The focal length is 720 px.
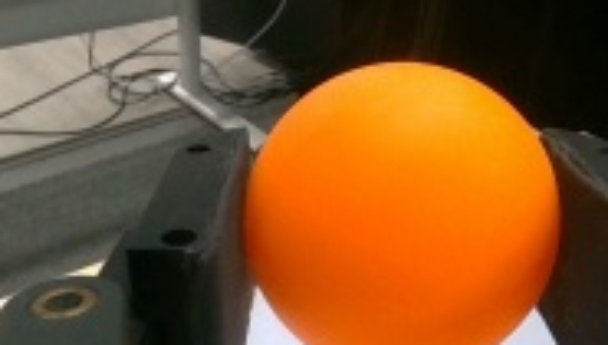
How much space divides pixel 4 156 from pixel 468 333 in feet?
6.553

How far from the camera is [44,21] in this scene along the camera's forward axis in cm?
184.8

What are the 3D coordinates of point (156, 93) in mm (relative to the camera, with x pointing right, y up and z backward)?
(-458, 241, -2305)

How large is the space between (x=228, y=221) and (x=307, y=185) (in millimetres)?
12

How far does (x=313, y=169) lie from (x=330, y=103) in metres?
0.011

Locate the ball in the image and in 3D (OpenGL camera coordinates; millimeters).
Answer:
[402,215], at (13, -6, -92)

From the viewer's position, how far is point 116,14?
1.976m

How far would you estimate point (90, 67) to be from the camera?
8.023 feet

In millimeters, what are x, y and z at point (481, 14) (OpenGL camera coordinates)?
(416, 364, -1685)

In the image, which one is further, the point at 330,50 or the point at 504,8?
the point at 330,50

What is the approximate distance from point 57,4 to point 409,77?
74.61 inches

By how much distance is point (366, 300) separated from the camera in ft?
0.305

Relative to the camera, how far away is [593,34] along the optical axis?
4.834 ft

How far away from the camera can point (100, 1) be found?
6.316 feet

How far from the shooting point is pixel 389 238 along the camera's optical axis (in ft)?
0.301

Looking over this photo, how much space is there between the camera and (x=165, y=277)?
0.080 metres

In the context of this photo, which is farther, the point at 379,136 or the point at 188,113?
the point at 188,113

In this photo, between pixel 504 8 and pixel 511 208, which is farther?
pixel 504 8
